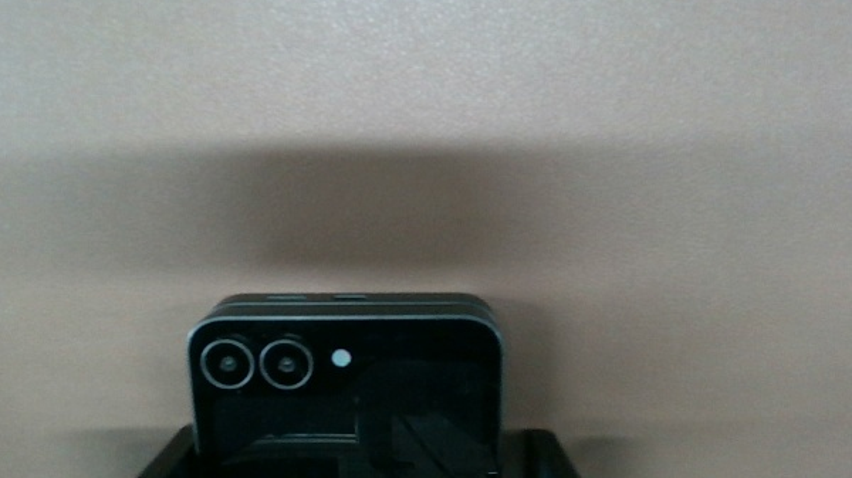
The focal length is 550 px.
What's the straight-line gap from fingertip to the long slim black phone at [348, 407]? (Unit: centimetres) 4.9
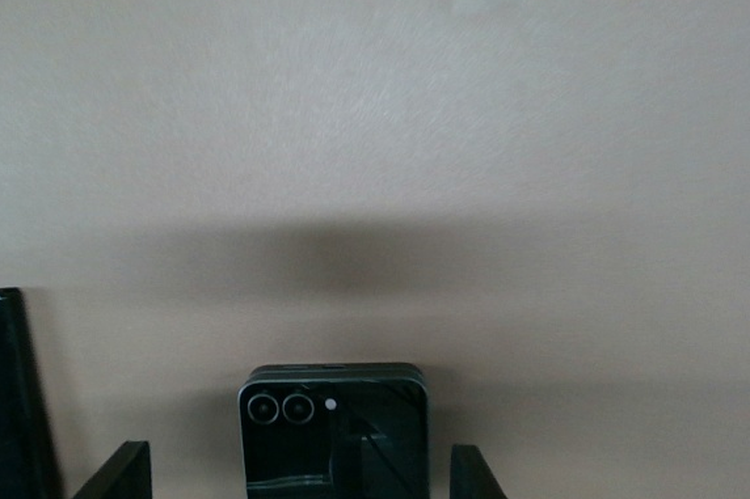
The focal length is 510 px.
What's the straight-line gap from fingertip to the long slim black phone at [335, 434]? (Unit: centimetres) 2.2
